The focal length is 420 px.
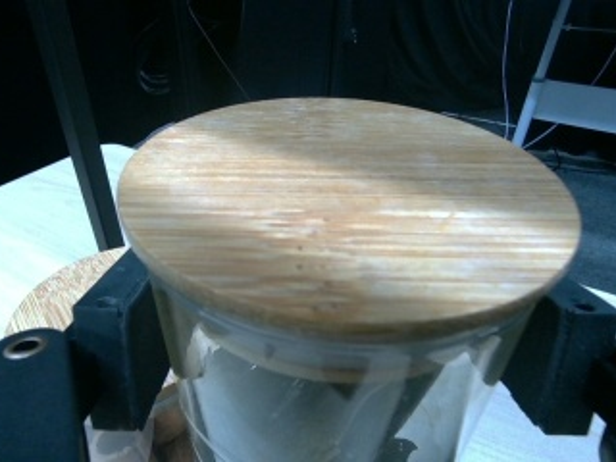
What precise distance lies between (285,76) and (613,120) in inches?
46.00

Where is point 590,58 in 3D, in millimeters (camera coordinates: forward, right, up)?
(1521, 995, 610)

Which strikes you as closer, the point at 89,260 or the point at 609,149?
the point at 89,260

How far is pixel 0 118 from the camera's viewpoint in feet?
3.218

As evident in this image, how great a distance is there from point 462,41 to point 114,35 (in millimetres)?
1371

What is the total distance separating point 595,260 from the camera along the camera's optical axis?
52.66 inches

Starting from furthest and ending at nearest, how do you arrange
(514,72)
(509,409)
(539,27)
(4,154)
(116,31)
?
(514,72), (539,27), (116,31), (4,154), (509,409)

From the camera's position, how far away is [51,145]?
3.685 ft

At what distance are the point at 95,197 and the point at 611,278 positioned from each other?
1476 millimetres

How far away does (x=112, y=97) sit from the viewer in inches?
52.76

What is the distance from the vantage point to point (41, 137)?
1.089 m

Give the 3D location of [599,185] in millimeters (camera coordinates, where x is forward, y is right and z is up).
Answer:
(1730, 1168, 182)

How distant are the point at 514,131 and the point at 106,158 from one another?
1622 millimetres

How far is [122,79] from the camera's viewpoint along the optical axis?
53.32 inches

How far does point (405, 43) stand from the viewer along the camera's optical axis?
1.915 metres

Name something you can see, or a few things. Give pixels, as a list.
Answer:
- jar [349, 289]

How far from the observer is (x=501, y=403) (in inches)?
8.91

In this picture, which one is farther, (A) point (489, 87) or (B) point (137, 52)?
(A) point (489, 87)
